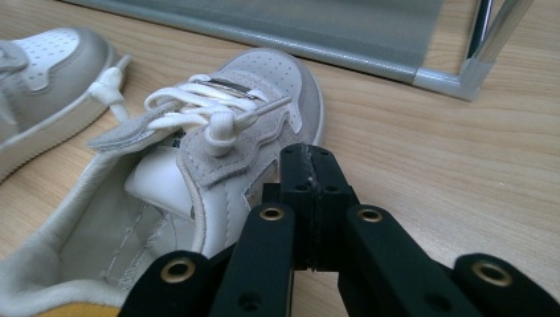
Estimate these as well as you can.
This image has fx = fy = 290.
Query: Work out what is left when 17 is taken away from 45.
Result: Taking 17 away from 45 leaves 28.
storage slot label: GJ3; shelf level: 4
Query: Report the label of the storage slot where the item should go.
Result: Slot GJ3
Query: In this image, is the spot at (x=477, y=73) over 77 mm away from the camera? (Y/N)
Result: Y
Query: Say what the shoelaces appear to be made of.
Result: The laces look like they are made of woven fabric.
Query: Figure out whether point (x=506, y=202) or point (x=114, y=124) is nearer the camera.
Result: point (x=506, y=202)
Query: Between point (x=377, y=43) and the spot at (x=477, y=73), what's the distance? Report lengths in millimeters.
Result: ~72 mm
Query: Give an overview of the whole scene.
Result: A black gripper reaches over a pale lace-up shoe on a light wood-grain surface. Part of a second, similar shoe is at the left, and a grey panel with a metallic-looking frame is at the top.
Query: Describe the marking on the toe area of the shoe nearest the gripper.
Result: The toe area has a pattern of small perforated dots.
